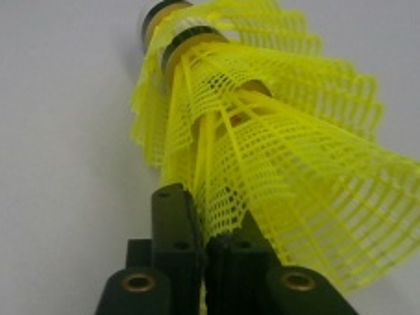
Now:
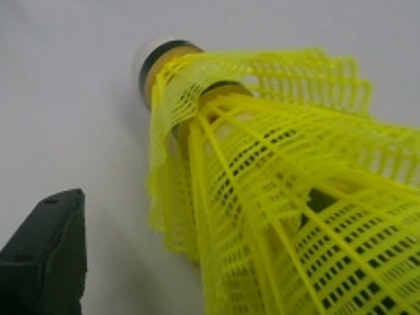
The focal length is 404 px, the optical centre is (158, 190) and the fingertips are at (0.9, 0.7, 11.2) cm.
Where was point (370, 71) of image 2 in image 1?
[324, 31]
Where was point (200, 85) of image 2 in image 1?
[182, 28]
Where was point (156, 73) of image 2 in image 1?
[156, 24]
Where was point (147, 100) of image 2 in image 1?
[145, 46]
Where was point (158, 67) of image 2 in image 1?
[158, 19]
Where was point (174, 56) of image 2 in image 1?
[172, 10]
